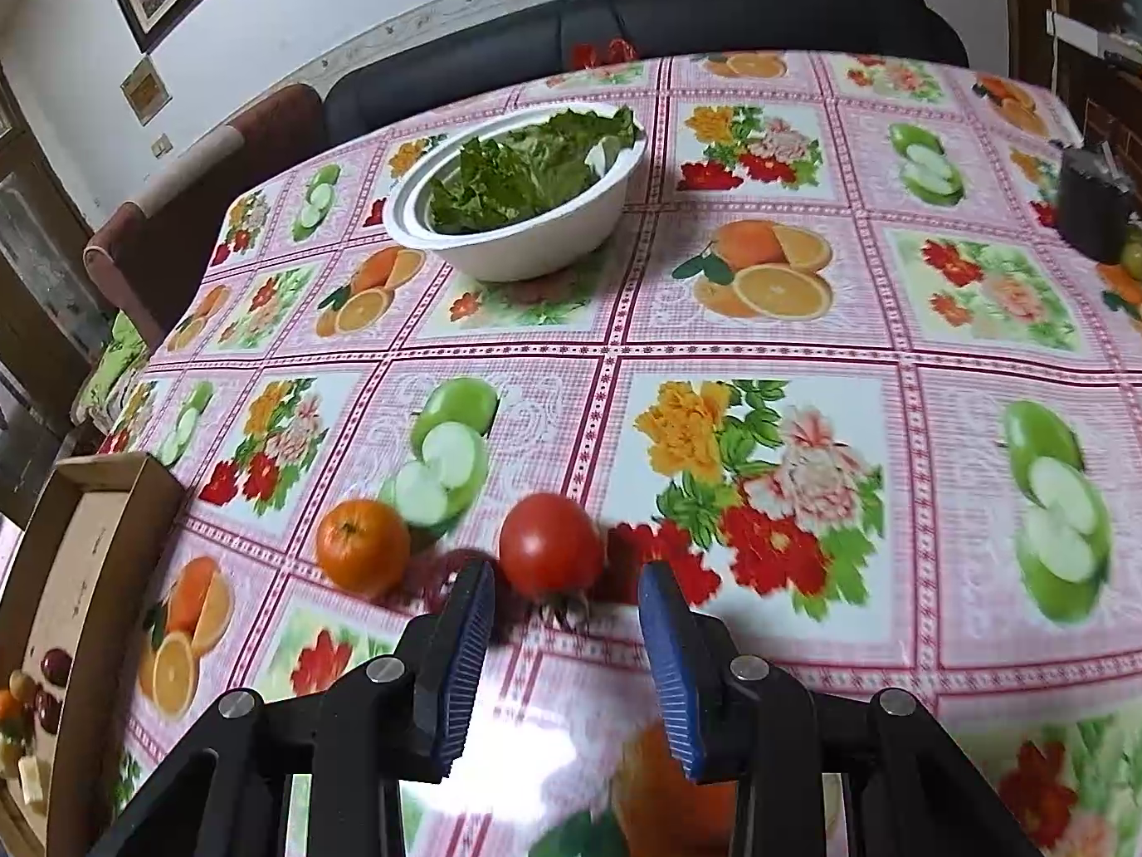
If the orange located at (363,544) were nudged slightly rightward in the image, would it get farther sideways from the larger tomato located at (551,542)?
no
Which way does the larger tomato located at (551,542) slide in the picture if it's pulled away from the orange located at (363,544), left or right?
right
